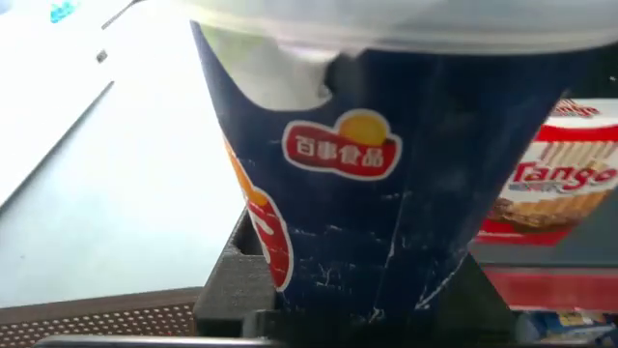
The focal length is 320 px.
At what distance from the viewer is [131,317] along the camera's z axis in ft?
1.281

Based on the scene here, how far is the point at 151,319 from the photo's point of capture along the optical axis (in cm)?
39.1
